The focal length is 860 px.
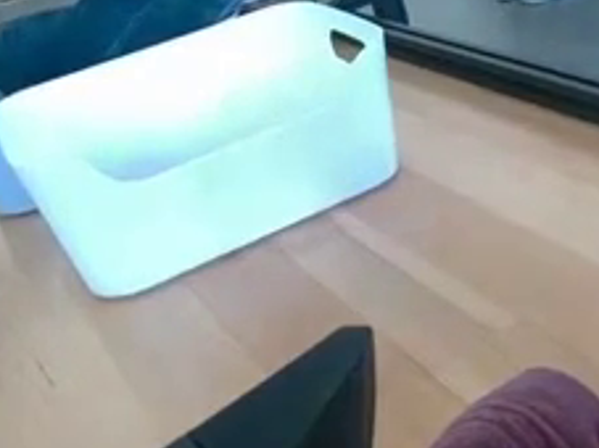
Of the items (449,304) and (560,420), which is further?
(449,304)

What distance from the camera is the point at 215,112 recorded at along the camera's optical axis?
55.2 cm

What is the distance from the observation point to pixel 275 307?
0.412 meters

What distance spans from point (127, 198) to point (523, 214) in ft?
0.630

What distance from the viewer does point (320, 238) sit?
454mm

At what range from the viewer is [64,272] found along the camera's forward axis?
19.51 inches

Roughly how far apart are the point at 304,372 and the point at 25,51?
60.4cm

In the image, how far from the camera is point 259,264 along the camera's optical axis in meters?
0.449

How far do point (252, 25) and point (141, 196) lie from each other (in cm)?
16.7

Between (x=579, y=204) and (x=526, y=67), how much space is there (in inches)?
6.76

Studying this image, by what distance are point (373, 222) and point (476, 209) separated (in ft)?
0.181

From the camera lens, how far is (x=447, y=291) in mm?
385

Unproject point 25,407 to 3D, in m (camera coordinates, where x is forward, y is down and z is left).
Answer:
(0.400, 0.080, 0.116)

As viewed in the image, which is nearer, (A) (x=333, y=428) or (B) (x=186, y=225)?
(A) (x=333, y=428)

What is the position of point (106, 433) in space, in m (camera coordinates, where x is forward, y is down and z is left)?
(0.367, 0.085, 0.076)

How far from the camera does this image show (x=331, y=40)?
0.532m

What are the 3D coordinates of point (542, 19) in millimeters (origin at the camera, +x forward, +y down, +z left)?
(3104, -767, -905)

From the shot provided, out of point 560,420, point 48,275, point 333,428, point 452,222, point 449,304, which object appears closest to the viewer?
point 333,428

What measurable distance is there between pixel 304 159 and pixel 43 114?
164 mm

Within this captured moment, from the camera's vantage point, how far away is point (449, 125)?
0.535 meters

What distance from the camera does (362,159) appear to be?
466 millimetres

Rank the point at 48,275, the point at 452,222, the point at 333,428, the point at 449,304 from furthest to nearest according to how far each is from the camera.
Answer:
the point at 48,275 > the point at 452,222 > the point at 449,304 > the point at 333,428

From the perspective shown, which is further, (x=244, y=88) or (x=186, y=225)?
(x=244, y=88)
